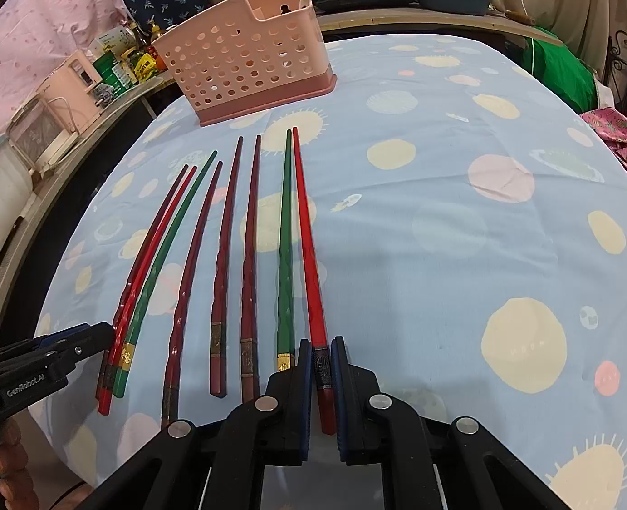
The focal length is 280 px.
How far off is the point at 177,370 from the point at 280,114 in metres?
0.255

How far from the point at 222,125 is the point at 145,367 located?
0.911 feet

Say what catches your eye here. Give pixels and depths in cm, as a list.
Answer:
- pink perforated holder (246, 61): 24.8 cm
- green chopstick (284, 256): 16.1 cm
- red chopstick (305, 247): 15.9 cm

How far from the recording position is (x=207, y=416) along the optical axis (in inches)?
4.70

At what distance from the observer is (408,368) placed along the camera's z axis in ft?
0.358

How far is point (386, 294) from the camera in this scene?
0.132 m

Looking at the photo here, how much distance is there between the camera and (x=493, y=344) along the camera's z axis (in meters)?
0.102

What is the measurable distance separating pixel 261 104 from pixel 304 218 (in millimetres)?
207

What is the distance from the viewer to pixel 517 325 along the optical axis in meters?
0.102

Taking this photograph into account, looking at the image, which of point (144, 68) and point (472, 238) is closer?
point (472, 238)

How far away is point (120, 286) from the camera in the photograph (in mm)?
199

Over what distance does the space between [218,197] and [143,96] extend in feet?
2.198

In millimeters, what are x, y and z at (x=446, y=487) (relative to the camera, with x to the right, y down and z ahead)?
(35, 59, 48)

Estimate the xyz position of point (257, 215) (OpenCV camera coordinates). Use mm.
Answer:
(-38, -27, 189)

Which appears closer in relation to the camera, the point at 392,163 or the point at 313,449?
the point at 313,449

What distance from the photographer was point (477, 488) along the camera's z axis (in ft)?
0.119

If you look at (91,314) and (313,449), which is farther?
(91,314)

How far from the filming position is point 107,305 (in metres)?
0.192
